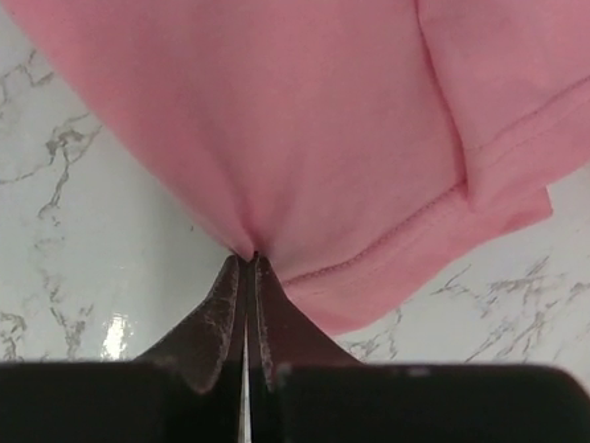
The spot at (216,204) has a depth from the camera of 13.7 cm.
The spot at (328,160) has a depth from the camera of 14.1 cm.
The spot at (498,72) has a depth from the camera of 13.4 cm.
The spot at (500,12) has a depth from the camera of 12.7 cm.
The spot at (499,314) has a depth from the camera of 20.9 cm.
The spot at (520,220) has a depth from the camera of 16.0 cm.
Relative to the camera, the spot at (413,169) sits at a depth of 14.7 cm.
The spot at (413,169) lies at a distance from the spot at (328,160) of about 2.5 cm.
